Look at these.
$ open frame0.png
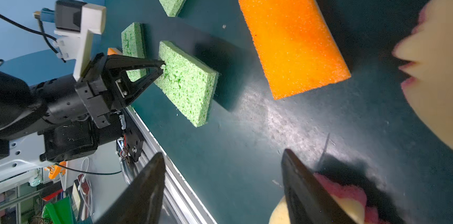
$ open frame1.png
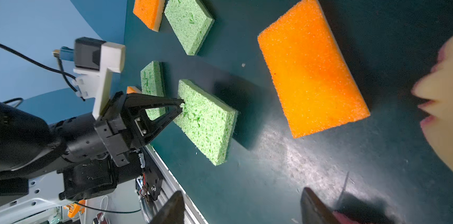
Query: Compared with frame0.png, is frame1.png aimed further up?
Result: Yes.
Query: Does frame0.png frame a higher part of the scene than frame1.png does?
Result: No.
